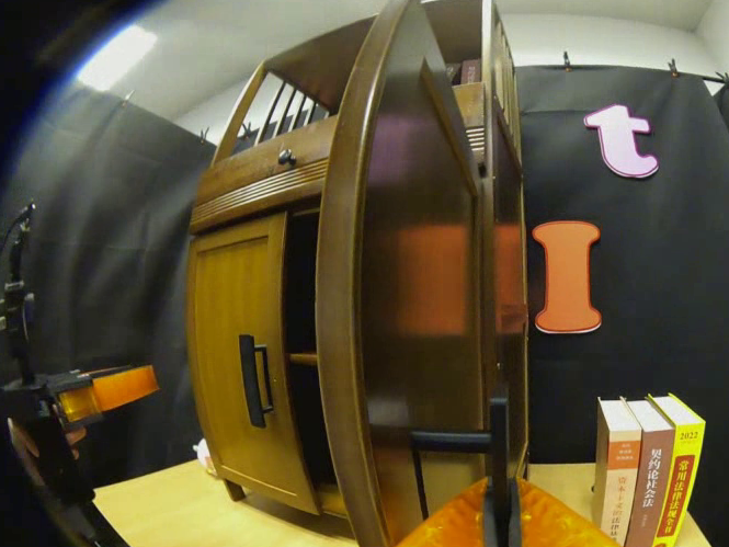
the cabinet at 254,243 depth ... 53.9 cm
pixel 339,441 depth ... 10.8 cm
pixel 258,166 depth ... 56.7 cm
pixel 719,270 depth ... 53.8 cm
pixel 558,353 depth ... 74.9 cm
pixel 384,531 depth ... 9.9 cm
